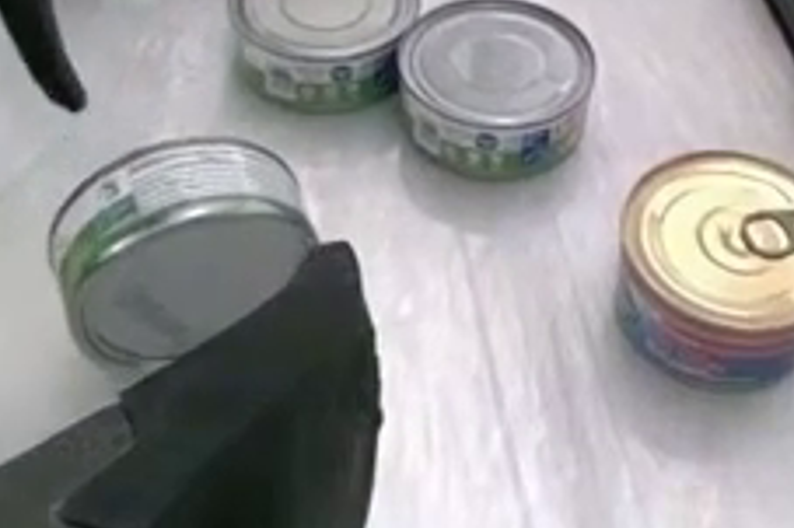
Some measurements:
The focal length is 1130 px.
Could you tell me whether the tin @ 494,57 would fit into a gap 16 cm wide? Yes
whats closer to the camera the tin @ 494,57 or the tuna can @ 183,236 The tuna can is closest.
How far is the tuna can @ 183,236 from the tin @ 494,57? About 7.1 in, straight-line.
